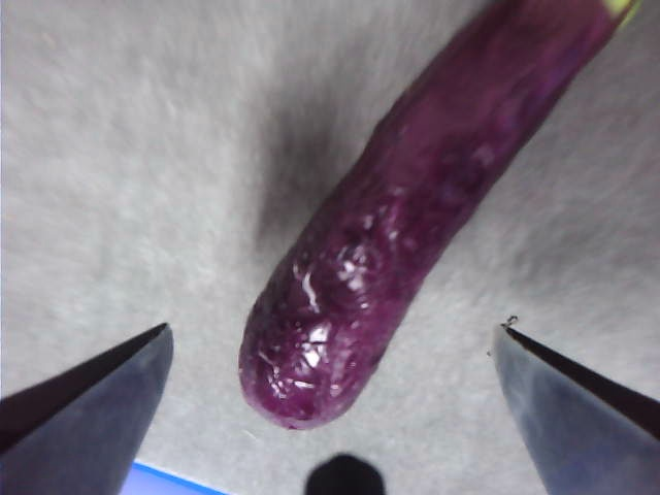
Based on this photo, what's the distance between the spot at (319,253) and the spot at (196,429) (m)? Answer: About 0.051 m.
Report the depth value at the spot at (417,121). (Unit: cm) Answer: About 11.7 cm.
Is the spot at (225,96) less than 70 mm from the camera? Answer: No.
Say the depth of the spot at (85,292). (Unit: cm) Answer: About 18.5 cm.
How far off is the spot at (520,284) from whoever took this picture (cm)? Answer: About 15.2 cm.
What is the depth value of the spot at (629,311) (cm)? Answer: About 14.8 cm.
